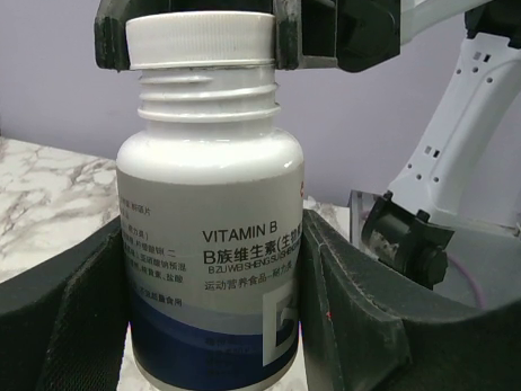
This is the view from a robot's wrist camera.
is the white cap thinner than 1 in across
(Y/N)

Y.

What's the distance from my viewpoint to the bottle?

3.9 in, roughly.

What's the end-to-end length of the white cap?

It measures roughly 1.4 in.

